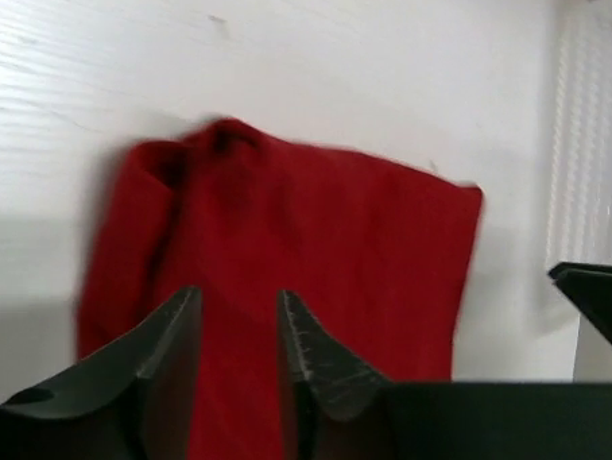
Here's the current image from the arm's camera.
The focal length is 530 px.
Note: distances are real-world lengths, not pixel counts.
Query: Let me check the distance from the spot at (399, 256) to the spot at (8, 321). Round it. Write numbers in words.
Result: twenty-four centimetres
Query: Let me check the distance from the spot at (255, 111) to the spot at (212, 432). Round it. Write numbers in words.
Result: sixteen centimetres
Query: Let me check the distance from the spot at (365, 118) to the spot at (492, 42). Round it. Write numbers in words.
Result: seventeen centimetres
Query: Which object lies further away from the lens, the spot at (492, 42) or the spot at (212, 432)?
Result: the spot at (492, 42)
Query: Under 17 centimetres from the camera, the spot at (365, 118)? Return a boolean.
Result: false
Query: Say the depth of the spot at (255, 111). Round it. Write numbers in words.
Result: twenty-six centimetres
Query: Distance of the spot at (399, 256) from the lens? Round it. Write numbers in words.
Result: thirty-five centimetres
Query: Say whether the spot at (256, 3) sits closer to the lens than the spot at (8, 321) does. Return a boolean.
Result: false
